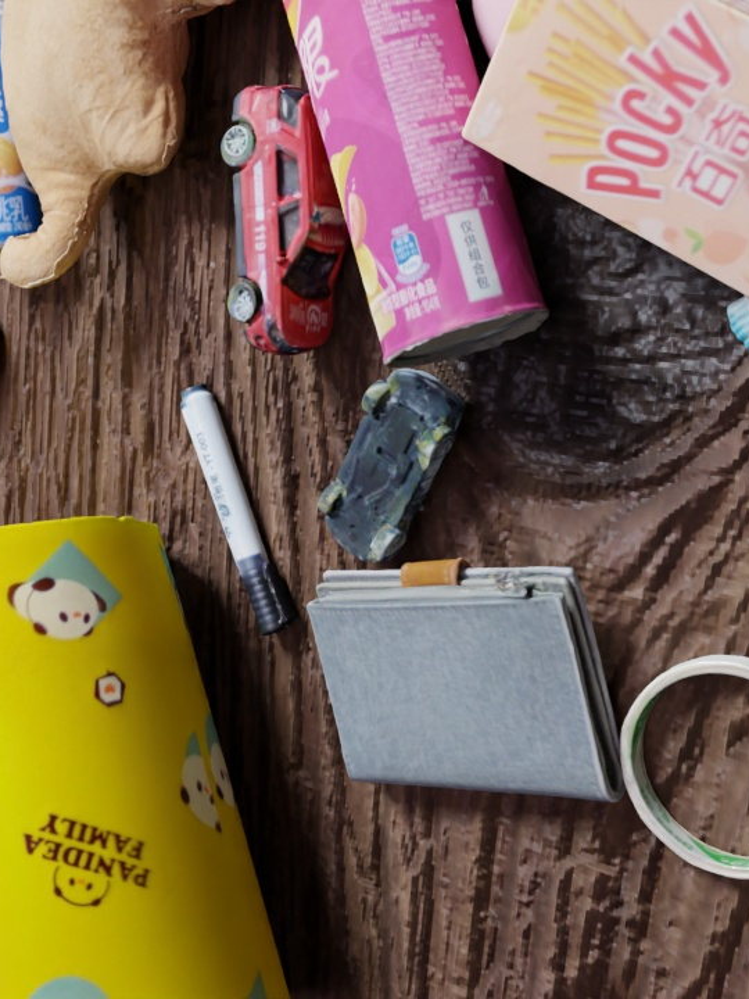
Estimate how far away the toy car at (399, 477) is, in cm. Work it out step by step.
Opposite edges: (429, 373), (344, 549)
Physical size ≈ 8.7 cm
Size in the image = √((429 − 344)² + (549 − 373)²) = 195 px
Focal length ≈ 1270 px
Depth = focal length × physical size / size in the image = 1270 × 8.7 / 195 = 56.7 cm
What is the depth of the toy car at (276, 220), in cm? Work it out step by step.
Opposite edges: (280, 86), (292, 354)
Physical size ≈ 12.1 cm
Size in the image = √((292 − 280)² + (354 − 86)²) = 268 px
Depth = focal length × physical size / size in the image = 1270 × 12.1 / 268 = 57.3 cm
